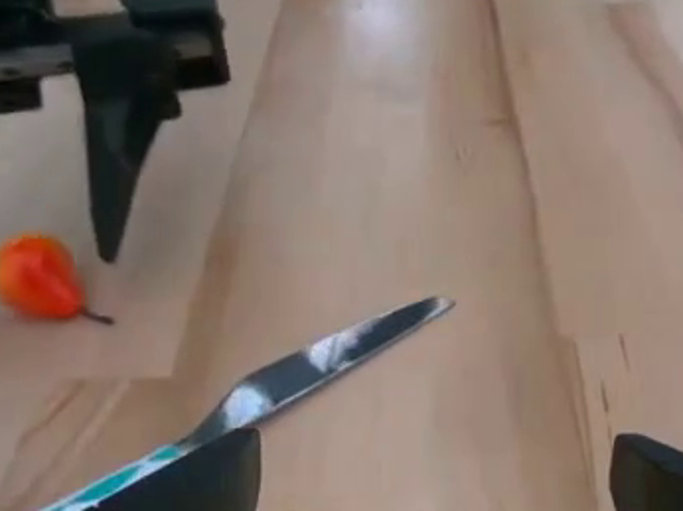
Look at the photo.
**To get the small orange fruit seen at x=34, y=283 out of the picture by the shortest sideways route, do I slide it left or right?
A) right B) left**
B

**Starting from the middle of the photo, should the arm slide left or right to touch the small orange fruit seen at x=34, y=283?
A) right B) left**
B

